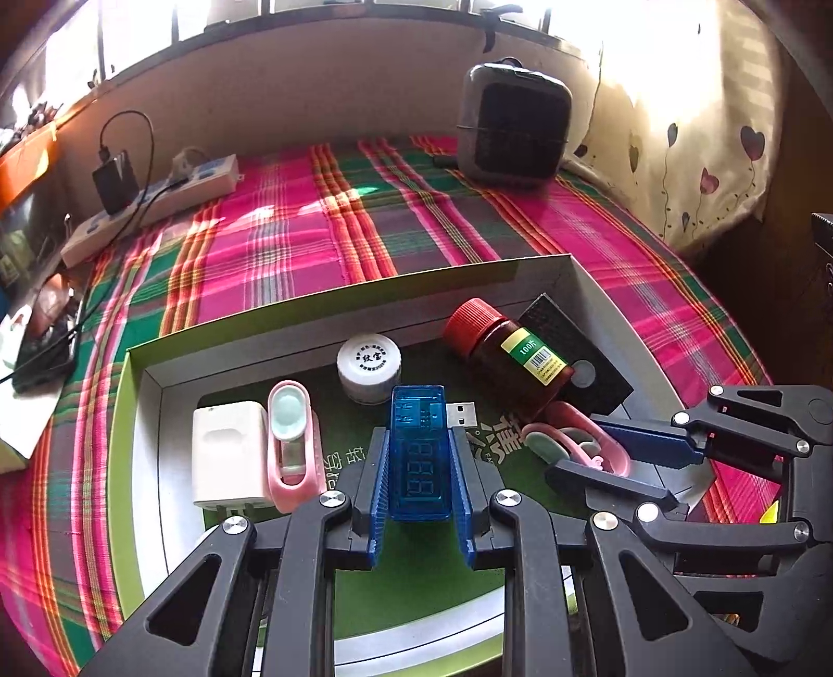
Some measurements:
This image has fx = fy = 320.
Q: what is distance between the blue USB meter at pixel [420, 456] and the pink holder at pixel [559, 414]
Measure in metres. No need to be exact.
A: 0.06
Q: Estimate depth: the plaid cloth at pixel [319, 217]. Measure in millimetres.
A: 234
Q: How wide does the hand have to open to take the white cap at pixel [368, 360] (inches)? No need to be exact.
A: 1
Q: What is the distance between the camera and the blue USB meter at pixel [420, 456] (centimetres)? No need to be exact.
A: 11
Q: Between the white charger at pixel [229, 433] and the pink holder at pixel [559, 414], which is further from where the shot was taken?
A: pink holder
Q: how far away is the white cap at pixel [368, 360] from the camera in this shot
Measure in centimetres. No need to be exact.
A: 13
